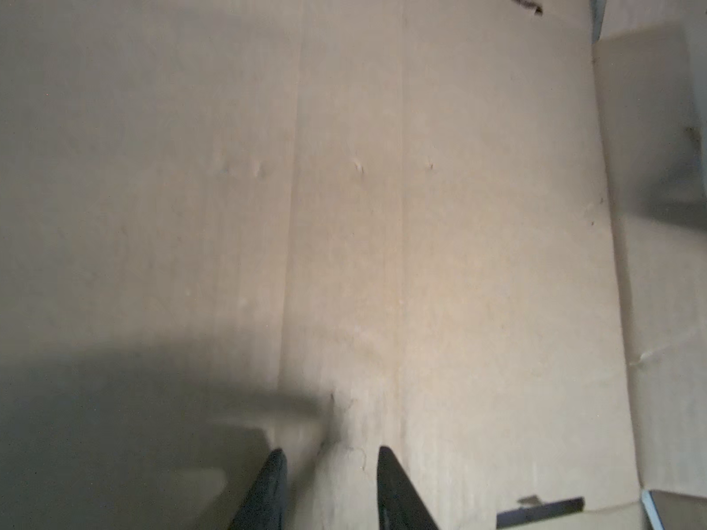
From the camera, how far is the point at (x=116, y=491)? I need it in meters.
0.072 m
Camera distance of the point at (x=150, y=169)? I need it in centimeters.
9.4 cm
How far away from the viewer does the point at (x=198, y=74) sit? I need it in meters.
0.108 m
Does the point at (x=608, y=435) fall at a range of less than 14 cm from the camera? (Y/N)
N
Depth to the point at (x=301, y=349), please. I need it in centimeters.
10.6 cm
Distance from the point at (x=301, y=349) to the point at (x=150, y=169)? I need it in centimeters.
7.6 cm
